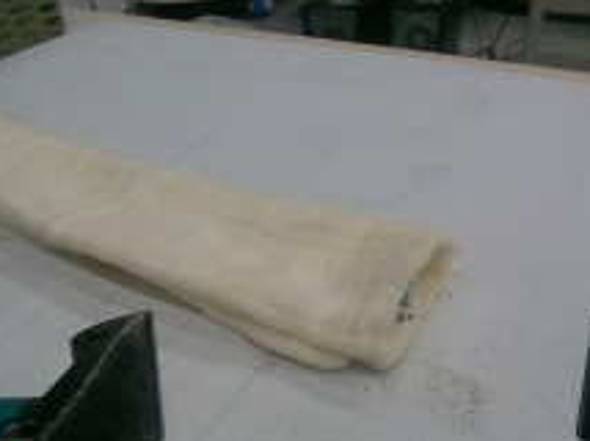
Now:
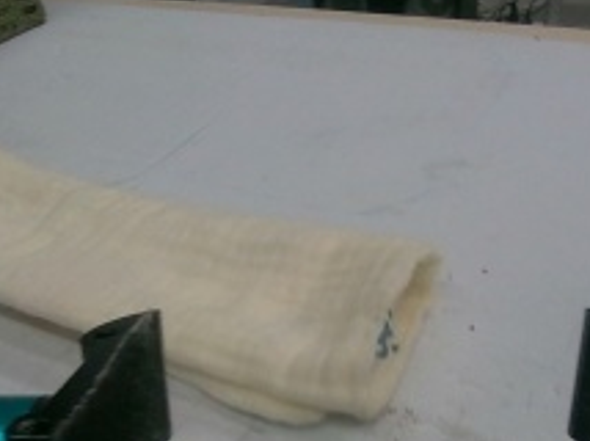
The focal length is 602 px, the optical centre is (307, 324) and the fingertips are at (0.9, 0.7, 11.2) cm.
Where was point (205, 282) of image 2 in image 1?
[255, 248]
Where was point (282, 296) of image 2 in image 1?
[320, 266]
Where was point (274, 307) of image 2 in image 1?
[313, 273]
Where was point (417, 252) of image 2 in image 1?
[437, 238]
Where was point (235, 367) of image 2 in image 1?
[279, 315]
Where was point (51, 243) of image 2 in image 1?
[123, 208]
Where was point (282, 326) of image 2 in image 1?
[319, 289]
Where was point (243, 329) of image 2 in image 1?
[288, 287]
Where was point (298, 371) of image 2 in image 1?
[331, 324]
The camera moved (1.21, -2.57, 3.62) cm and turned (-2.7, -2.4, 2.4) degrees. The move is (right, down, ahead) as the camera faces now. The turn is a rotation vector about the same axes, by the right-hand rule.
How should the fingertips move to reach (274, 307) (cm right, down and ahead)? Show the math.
Same point in image 1: (313, 273)
Lens distortion: small
Corrected for the turn = (313, 273) rotated by (2.7, 2.4, -2.4) degrees = (336, 243)
Parallax in y = 243 - 307 = -64 px
Pixels from centre = 243 - 324 = -81 px
Depth = (focal length * move down - pixels from centre * move ahead) / parallax = (602 * (-2.57) - (-81) * 3.62) / (-64) = (-1547.14 - (-293.22)) / (-64) = -1253.92 / (-64) = 19.6 cm
Right of the camera = (x - centre x) * depth / focal length = (274 - 307) * 19.6 / 602 = -1.1 cm
Down from the camera = (y - centre y) * depth / focal length = (307 - 324) * 19.6 / 602 = -0.6 cm
From the fingertips = (right, down, depth) - fingertips = (-1.1, -0.6, 19.6) - (0.9, 0.7, 11.2) = (-2.0, -1.3, 8.4) cm
Between the fingers? no
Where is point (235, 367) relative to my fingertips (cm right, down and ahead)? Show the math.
Same point in image 1: (279, 315)
Lens distortion: small
Corrected for the turn = (279, 315) rotated by (2.7, 2.4, -2.4) degrees = (303, 287)
Parallax in y = 287 - 367 = -80 px
Pixels from centre = 287 - 324 = -37 px
Depth = (focal length * move down - pixels from centre * move ahead) / parallax = (602 * (-2.57) - (-37) * 3.62) / (-80) = (-1547.14 - (-133.94)) / (-80) = -1413.2 / (-80) = 17.7 cm
Right of the camera = (x - centre x) * depth / focal length = (235 - 307) * 17.7 / 602 = -2.1 cm
Down from the camera = (y - centre y) * depth / focal length = (367 - 324) * 17.7 / 602 = 1.3 cm
From the fingertips = (right, down, depth) - fingertips = (-2.1, 1.3, 17.7) - (0.9, 0.7, 11.2) = (-3.0, 0.6, 6.5) cm
Between the fingers? no
